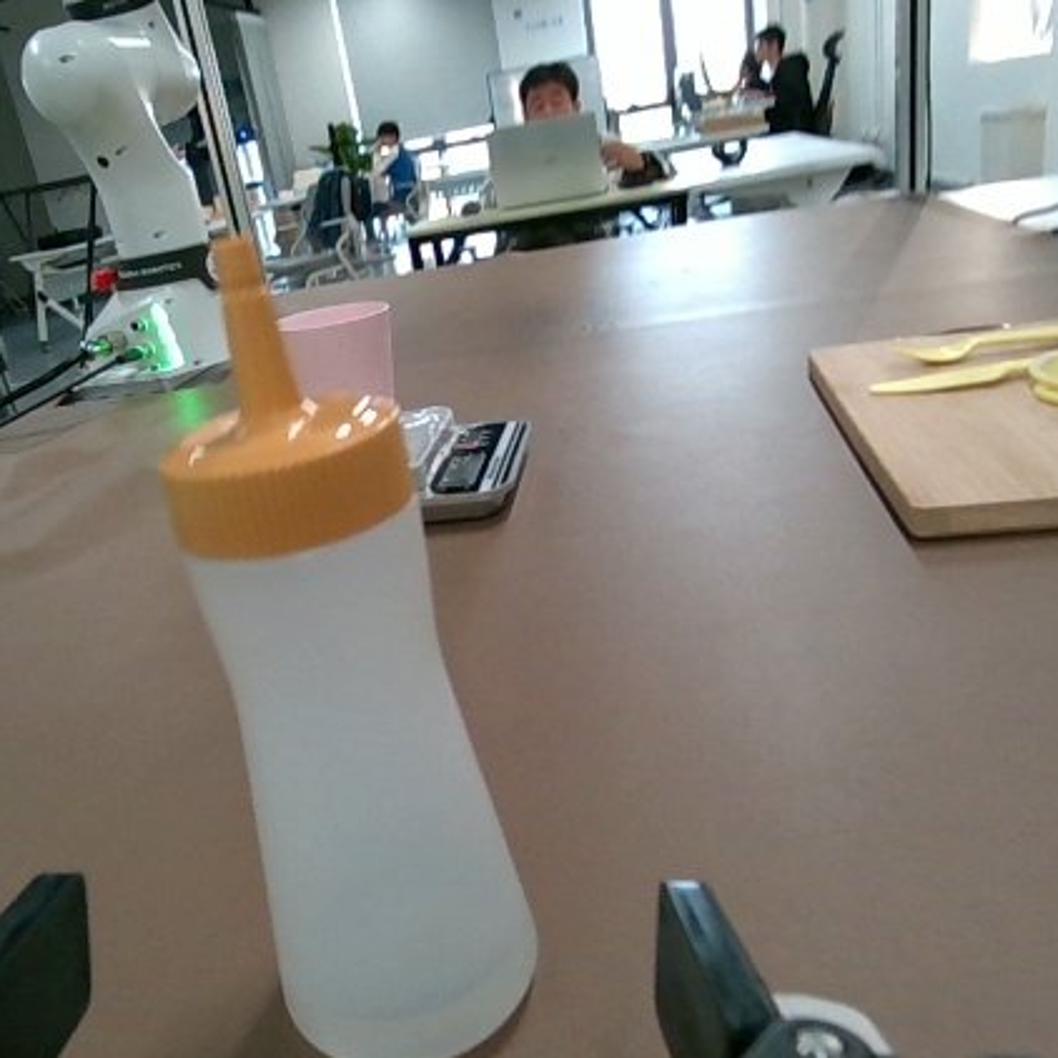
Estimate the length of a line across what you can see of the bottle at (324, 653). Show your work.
Physical size ≈ 4.2 cm
Endpoints: (227, 678), (434, 626)
Size in pixels = √((434 − 227)² + (678 − 626)²) = 213 px
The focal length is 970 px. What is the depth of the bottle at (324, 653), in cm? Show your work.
Distance = focal length × physical size / size in pixels = 970 × 4.2 / 213 = 19.1 cm
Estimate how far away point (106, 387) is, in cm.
116.4
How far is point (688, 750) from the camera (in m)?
0.340
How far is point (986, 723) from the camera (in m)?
0.324
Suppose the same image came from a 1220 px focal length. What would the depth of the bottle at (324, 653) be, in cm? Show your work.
Distance = focal length × physical size / size in pixels = 1220 × 4.2 / 213 = 24.1 cm
